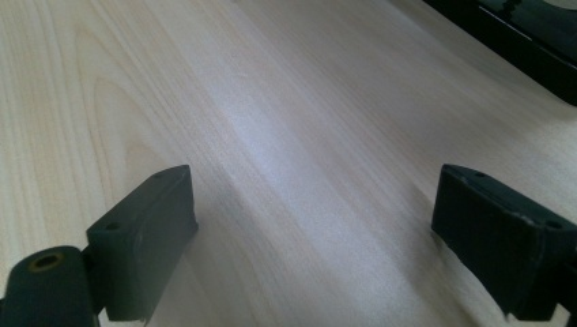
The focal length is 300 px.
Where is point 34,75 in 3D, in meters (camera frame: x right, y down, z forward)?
(-0.118, -0.041, 0.137)

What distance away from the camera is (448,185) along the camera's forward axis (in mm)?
82

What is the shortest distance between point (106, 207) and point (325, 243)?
78 millimetres

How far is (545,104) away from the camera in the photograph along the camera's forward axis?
0.125 meters

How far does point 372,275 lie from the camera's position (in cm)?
9.3

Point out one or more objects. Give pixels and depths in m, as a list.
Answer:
- light wooden table [272, 102]: 0.127 m

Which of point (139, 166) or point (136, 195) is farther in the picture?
point (139, 166)

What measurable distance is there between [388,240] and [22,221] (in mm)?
127

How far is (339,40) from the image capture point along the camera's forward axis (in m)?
0.145

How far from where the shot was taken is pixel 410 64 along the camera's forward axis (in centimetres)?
13.7

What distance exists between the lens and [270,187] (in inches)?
4.26

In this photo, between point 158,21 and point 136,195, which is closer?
point 136,195

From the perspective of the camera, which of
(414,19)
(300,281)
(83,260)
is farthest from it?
(414,19)

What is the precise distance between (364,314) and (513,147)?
0.087 metres

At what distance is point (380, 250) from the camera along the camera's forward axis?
3.81 inches

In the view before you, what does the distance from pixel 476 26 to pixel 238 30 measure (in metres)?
0.117

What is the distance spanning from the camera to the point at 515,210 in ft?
0.208

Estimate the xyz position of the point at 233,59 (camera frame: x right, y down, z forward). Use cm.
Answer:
(-2.6, -4.9, 14.0)
